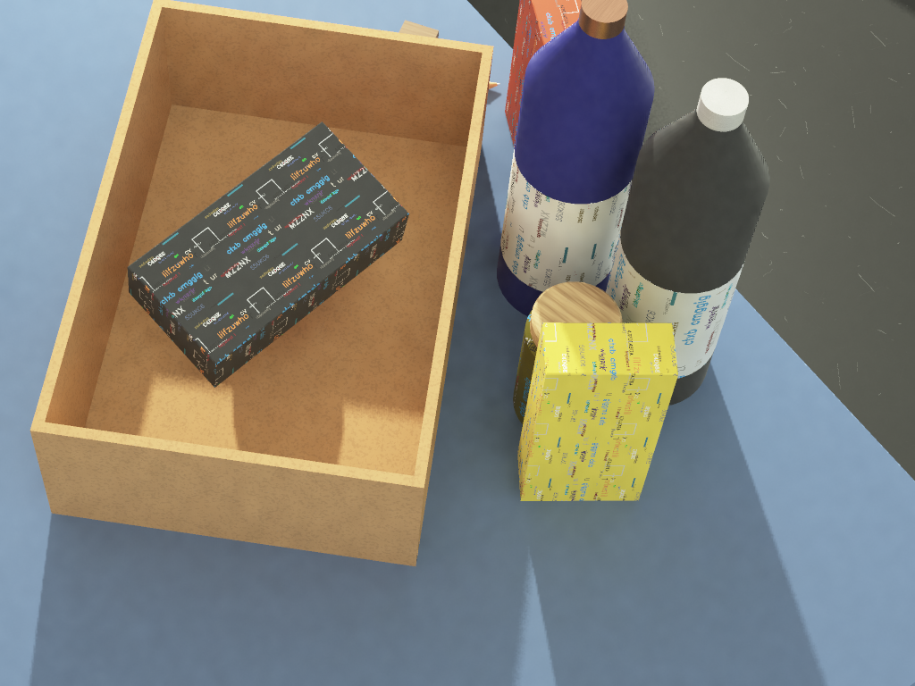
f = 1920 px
### need width of the box at pixel (267,253)
0.3 ft

### how long is the box at pixel (267,253)
0.6 ft

### Depth estimate for the bottle at pixel (574,155), please.
4.2 ft

### distance from camera to the box at pixel (267,253)?
4.4 ft

